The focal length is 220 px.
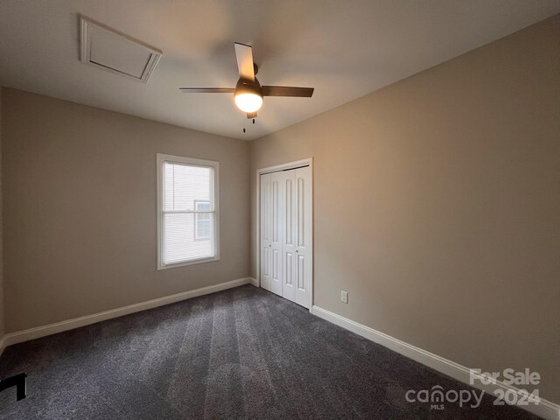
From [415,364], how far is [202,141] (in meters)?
4.08

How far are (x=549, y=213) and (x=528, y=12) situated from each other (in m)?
1.36

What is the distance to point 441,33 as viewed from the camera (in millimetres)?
1696

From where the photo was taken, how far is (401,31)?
169 cm

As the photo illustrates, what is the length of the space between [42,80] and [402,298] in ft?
14.1

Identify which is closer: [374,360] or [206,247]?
[374,360]

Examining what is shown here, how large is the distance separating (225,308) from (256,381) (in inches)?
60.0

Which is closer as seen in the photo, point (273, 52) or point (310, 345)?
point (273, 52)

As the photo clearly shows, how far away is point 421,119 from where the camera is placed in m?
2.16

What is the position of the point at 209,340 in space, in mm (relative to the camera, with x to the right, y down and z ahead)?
(-790, 1467, 2523)

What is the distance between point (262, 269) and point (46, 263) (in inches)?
114

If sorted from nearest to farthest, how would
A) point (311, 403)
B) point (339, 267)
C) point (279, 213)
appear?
1. point (311, 403)
2. point (339, 267)
3. point (279, 213)

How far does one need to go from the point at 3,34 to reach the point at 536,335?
14.8 feet

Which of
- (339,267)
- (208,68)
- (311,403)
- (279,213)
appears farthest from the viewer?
(279,213)

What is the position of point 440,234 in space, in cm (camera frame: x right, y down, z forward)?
(147, 23, 206)

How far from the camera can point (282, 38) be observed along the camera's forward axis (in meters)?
1.75

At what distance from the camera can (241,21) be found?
1597 mm

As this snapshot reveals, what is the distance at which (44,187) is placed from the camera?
2.61 m

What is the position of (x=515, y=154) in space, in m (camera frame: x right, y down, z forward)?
(1.76, -0.42, 1.68)

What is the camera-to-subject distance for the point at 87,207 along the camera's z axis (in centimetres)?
287

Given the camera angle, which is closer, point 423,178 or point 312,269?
point 423,178

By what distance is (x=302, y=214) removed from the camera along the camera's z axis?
3.37m

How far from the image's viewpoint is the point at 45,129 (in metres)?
2.61
